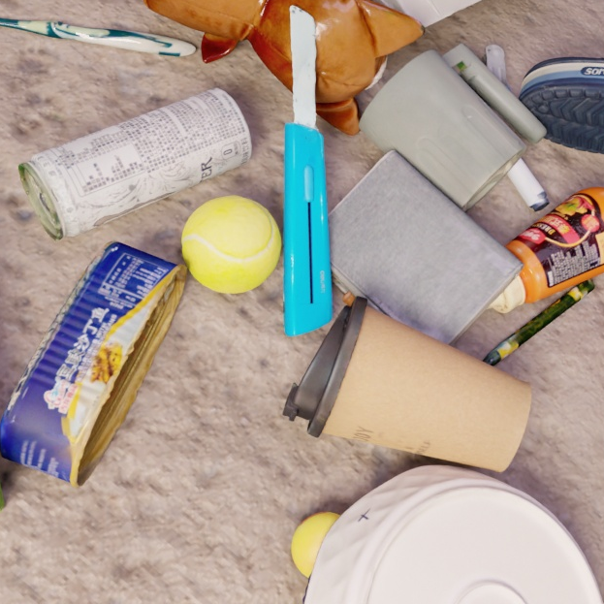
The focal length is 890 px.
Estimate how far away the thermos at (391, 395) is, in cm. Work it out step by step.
Edges: (313, 358), (512, 461)
Physical span parallel to the image plane ≈ 14.3 cm
Span in pixels = √((512 - 313)² + (461 - 358)²) = 224 px
Depth = focal length × physical span / span in pixels = 890 × 14.3 / 224 = 56.8 cm
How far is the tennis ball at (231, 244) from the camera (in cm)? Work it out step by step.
Edges: (181, 244), (282, 244)
Physical span parallel to the image plane ≈ 6.8 cm
Span in pixels = 282 - 181 = 101 px
Depth = focal length × physical span / span in pixels = 890 × 6.8 / 101 = 59.9 cm
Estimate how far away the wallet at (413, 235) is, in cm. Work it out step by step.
Edges: (345, 196), (480, 314)
Physical span parallel to the image plane ≈ 12.8 cm
Span in pixels = √((480 - 345)² + (314 - 196)²) = 179 px
Depth = focal length × physical span / span in pixels = 890 × 12.8 / 179 = 63.6 cm
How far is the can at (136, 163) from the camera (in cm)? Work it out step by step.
Edges: (30, 203), (246, 122)
Physical span parallel to the image plane ≈ 15.7 cm
Span in pixels = √((246 - 30)² + (203 - 122)²) = 231 px
Depth = focal length × physical span / span in pixels = 890 × 15.7 / 231 = 60.5 cm
